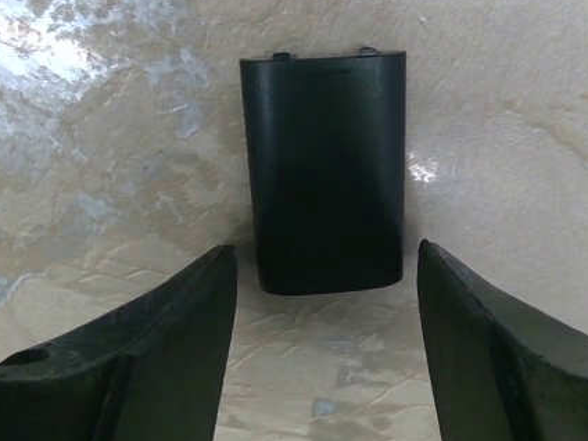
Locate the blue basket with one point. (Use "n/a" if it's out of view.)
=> n/a
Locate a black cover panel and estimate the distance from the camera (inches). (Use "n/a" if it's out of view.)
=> x=321, y=174, 5.2 in
